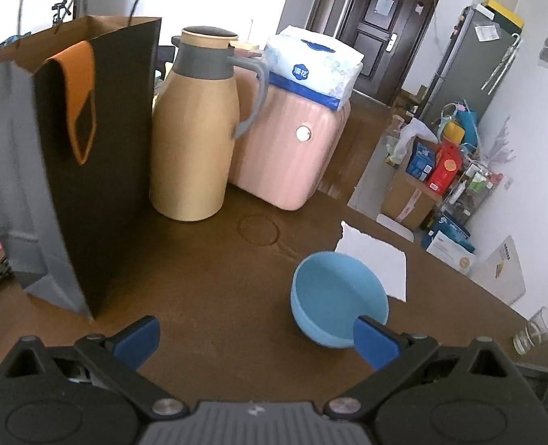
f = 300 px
Query: Let me know the depth of the spot at x=162, y=196. In mm, please. Answer in JSON.
Result: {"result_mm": 488}
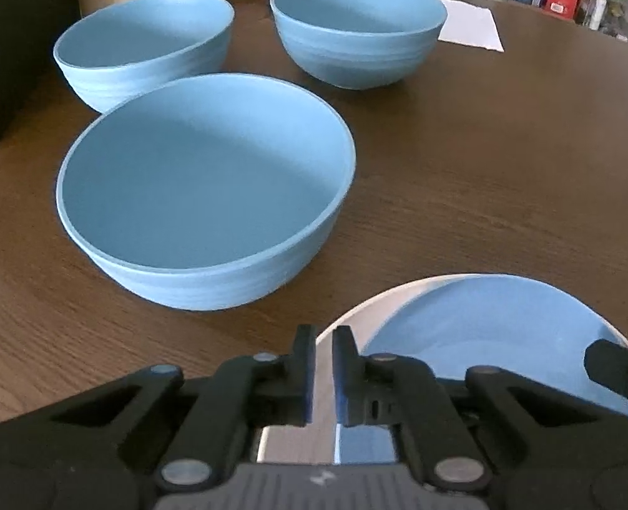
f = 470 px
Query: Let me know the depth of the spot at x=251, y=396. In mm, please. Answer in JSON.
Result: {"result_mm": 90}
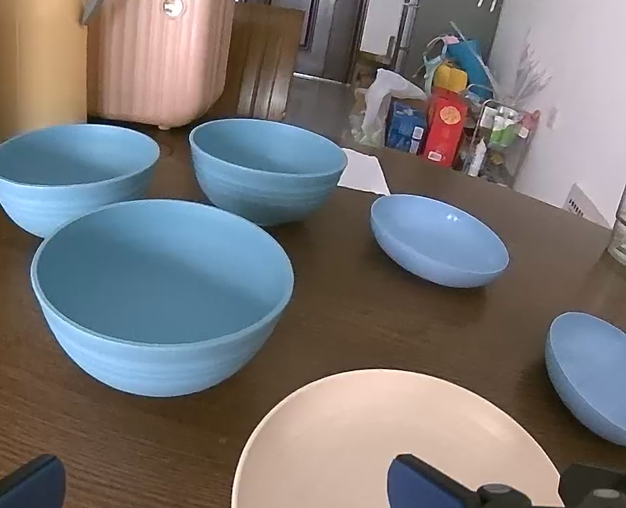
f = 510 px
Query: Let me know the depth of the spot at x=594, y=160. In mm, please. Answer in JSON.
Result: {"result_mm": 1499}
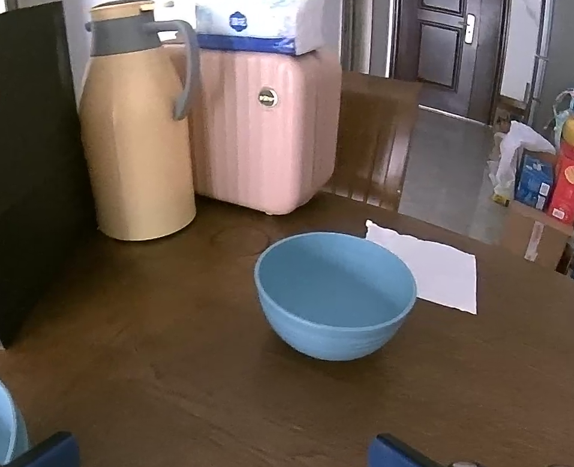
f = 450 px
Query: Let me know the depth of the spot at x=318, y=373. In mm, please. Answer in JSON.
Result: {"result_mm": 398}
